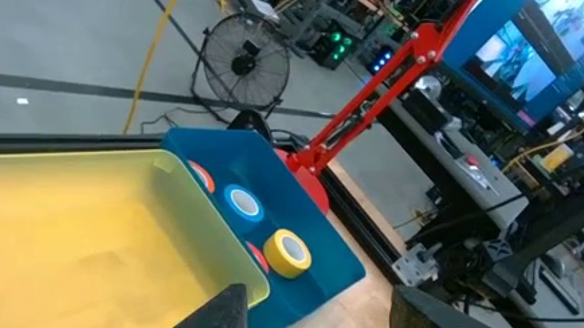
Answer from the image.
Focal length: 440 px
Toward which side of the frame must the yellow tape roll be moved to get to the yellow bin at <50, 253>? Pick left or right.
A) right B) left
B
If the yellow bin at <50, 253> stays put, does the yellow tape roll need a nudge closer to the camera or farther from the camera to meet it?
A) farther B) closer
B
